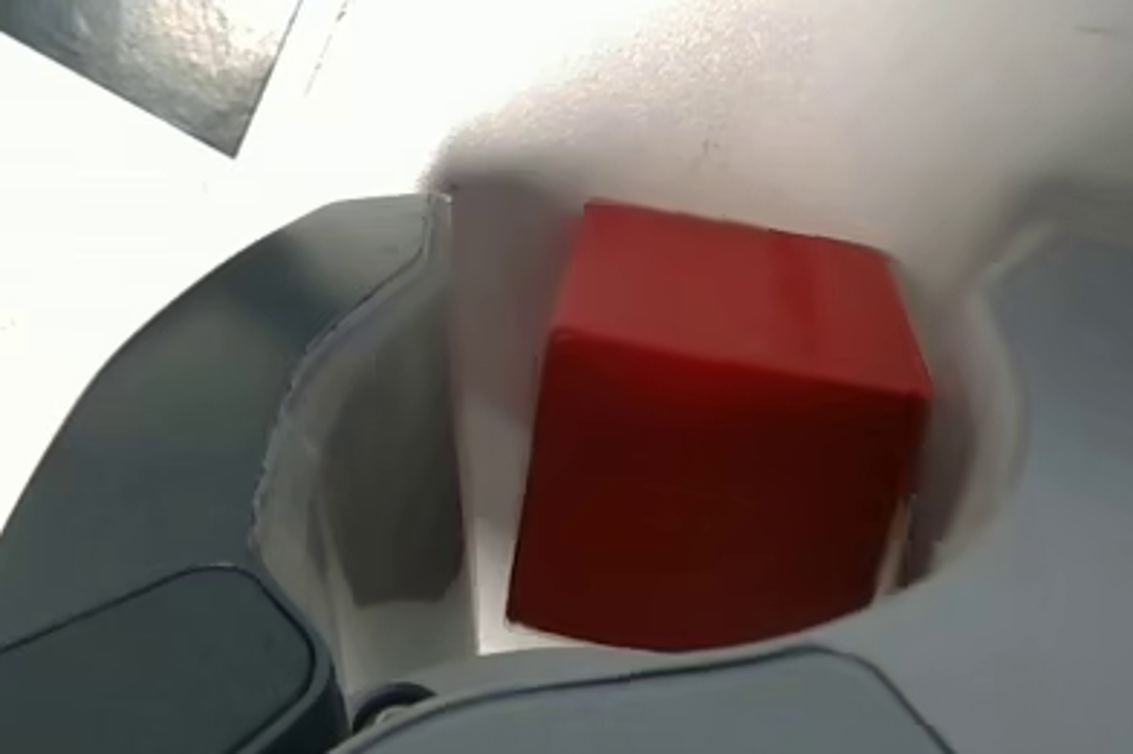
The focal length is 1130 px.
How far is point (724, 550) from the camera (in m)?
0.118
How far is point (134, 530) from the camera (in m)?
0.078
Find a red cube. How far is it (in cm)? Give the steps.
Position in the image: (738, 394)
Endpoints: (539, 412), (912, 473)
Size in pixels = sqrt((912 - 539)^2 + (473 - 412)^2) = 378 px
True size: about 3.8 cm
Depth = focal length * true size / size in pixels = 1130 * 3.8 / 378 = 11.4 cm
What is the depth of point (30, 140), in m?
0.164
